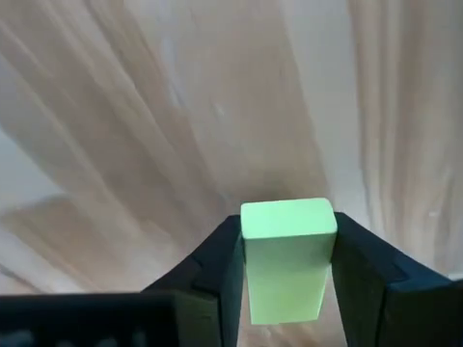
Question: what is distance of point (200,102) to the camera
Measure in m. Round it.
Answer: 0.10 meters

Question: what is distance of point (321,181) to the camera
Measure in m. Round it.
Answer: 0.12 meters

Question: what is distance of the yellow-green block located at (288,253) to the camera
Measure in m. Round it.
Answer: 0.09 meters

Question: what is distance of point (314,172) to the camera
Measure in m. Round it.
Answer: 0.11 meters

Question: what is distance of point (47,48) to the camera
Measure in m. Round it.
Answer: 0.09 meters

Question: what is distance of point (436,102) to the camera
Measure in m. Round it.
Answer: 0.10 meters

